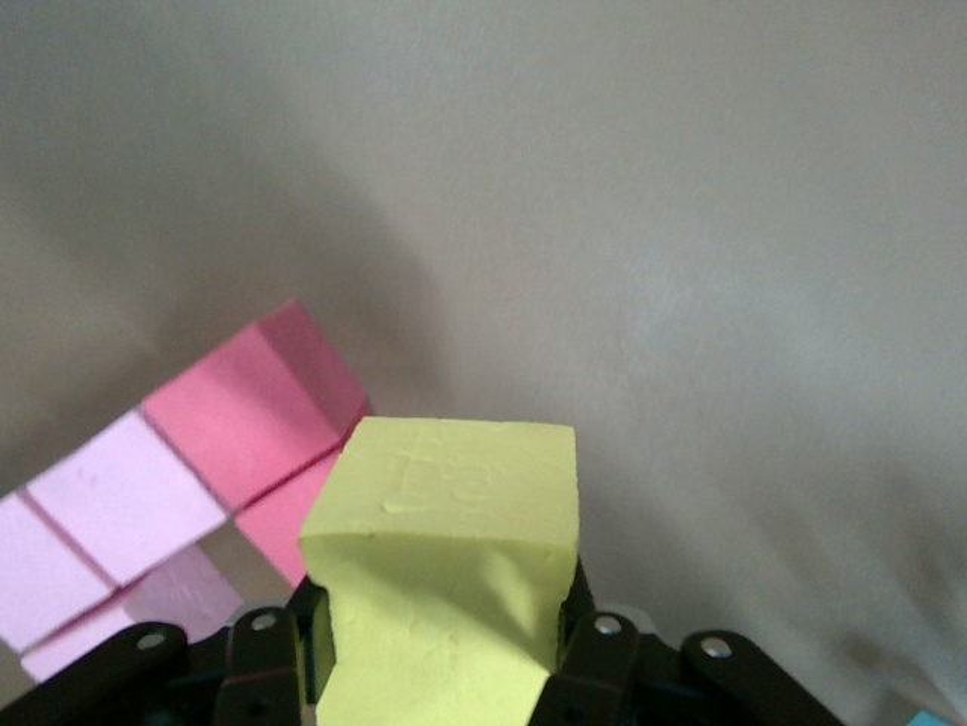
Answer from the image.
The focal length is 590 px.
Getting the dark pink block at (269,401) to the yellow block at (438,537) means moving it which way on screen, right or left? Right.
How does the dark pink block at (269,401) compare with the yellow block at (438,537) in distance from the camera? Answer farther or closer. Farther.
Is the dark pink block at (269,401) narrow enough for fingers limited to a 4 centimeters opening? (yes/no) No.
To get to the yellow block at (438,537), what vertical direction in the photo does the dark pink block at (269,401) need to move in? Down.
